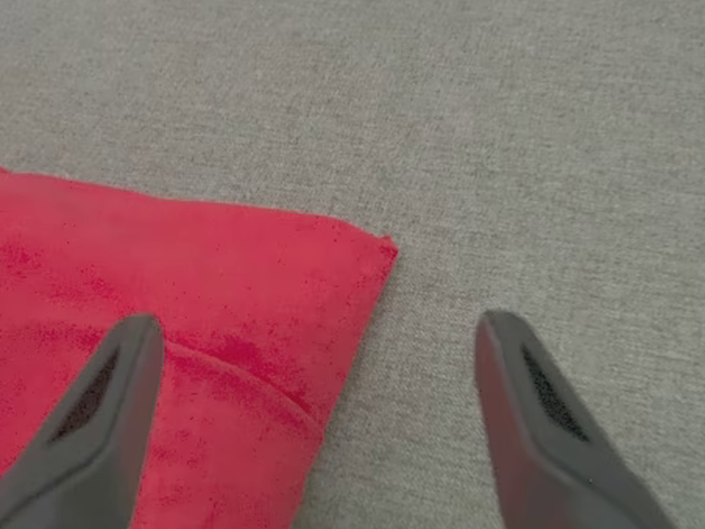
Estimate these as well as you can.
1. distance camera the spot at pixel 270,256
[centimetres] Use a full sentence.
The spot at pixel 270,256 is at a depth of 18.9 centimeters.
2. Tell me the distance from the viewpoint to the spot at pixel 267,411. [centimetres] Use a full sentence.
From the viewpoint of this photo, the spot at pixel 267,411 is 16.6 centimeters away.
3. Can you tell if the spot at pixel 233,387 is closer to the camera than the spot at pixel 384,5?
Yes.
4. Camera-to-spot at pixel 158,8 range? [centimetres] Use a full sentence.
The distance from the camera to the spot at pixel 158,8 comes out to 31.0 centimeters.
5. What is the depth value of the spot at pixel 651,462? [centimetres] Use a full sentence.
The spot at pixel 651,462 appears at a camera distance of 18.3 centimeters.
